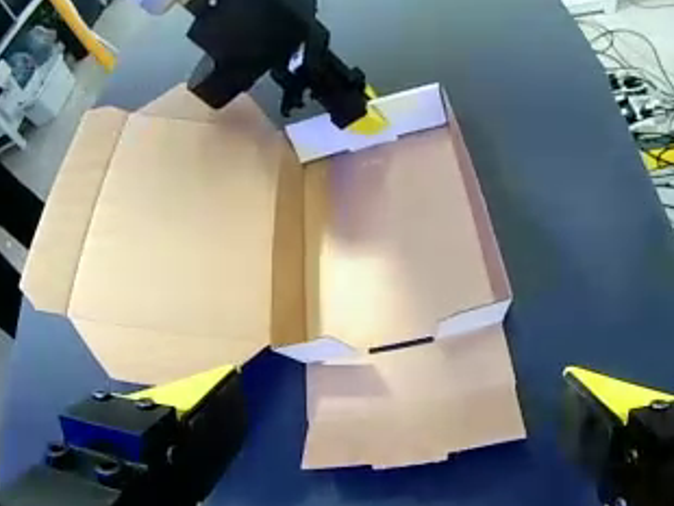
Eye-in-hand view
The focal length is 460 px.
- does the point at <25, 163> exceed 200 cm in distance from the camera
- Yes
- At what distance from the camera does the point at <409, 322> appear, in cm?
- Somewhere near 30.6 cm.
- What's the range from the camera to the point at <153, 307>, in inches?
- 10.9 in or so.
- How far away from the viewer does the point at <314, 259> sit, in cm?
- Approximately 35.7 cm.
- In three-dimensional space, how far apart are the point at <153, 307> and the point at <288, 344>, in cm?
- It comes to 9.3 cm.
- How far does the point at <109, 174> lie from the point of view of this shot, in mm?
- Estimated at 296 mm.
